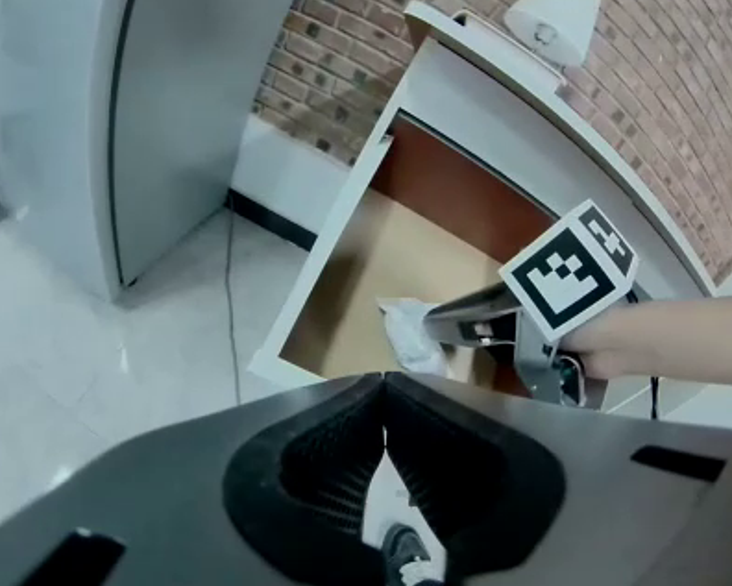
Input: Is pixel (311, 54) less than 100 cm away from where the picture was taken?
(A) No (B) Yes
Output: B
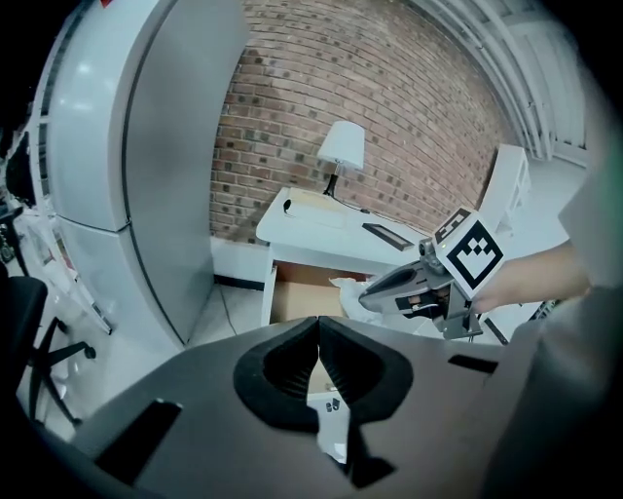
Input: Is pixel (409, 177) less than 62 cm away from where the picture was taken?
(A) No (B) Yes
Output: A
